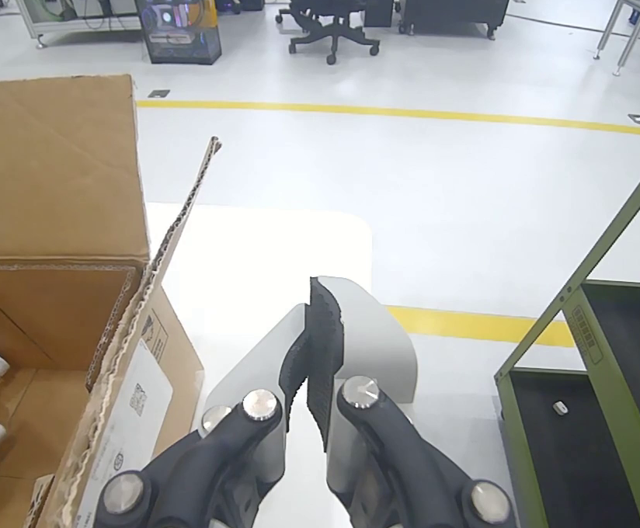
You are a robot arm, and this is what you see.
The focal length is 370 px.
Between the spot at (x=264, y=165) and the spot at (x=492, y=273), which is nearer the lens?
the spot at (x=492, y=273)
Between the spot at (x=315, y=44) and the spot at (x=261, y=202), which is nearer the lens?
the spot at (x=261, y=202)
Between the spot at (x=29, y=433) and the spot at (x=564, y=132), which is nearer the lens?
the spot at (x=29, y=433)
Can you estimate how far the spot at (x=492, y=273) is from the spot at (x=264, y=165)?
approximately 1.14 m
How far back from the lens is the spot at (x=81, y=57)?
approximately 2.88 m
Find the distance between the spot at (x=29, y=433) and the spot at (x=261, y=202).
approximately 1.38 m
Measure the straight-line distance from the spot at (x=81, y=57) to the spot at (x=315, y=44).
approximately 1.78 m
